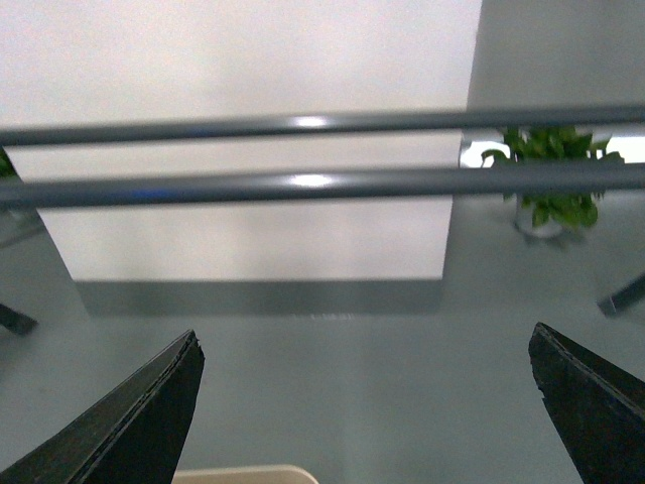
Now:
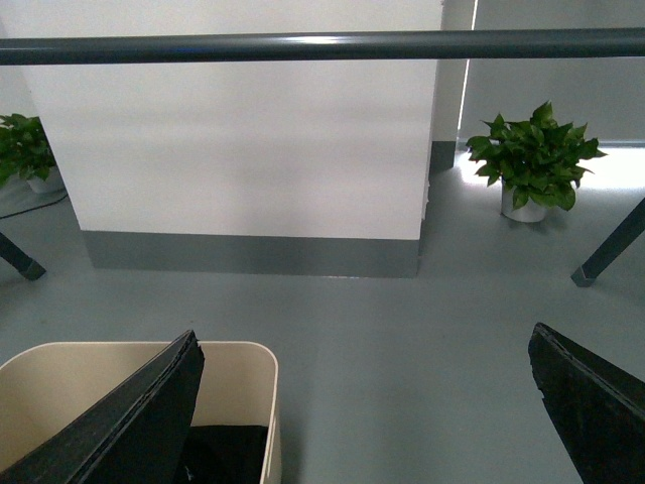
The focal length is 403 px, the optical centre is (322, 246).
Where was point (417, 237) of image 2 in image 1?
[440, 273]
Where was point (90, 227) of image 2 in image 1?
[82, 276]
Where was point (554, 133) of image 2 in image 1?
[575, 146]
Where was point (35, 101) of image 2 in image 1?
[9, 151]
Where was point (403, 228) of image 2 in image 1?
[426, 265]
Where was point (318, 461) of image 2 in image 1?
out of view
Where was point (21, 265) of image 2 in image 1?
[8, 320]
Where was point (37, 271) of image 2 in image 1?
[27, 324]
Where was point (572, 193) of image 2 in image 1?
[594, 209]
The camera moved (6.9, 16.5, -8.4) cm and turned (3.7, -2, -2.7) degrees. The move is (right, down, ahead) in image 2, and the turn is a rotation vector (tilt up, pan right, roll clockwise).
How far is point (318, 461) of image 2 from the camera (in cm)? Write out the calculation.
In image 1: out of view, so can't triangulate
Estimated depth ≈ 64.8 cm
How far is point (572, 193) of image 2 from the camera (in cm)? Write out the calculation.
In image 1: (594, 209)
Lens distortion: small
With the camera's turn undone = (594, 209) rotated by (-3.7, 2, 2.7) degrees = (615, 248)
Disparity in y = 248 − 193 = 55 px
Pixels from centre = 248 − 246 = 2 px
Depth = (focal length × move down − pixels from centre × move ahead) ÷ disparity = (403 × 16.5 − 2 × (-8.4)) ÷ 55 = (6649.5 − (-16.8)) ÷ 55 = 6666.3 ÷ 55 = 121.2 cm
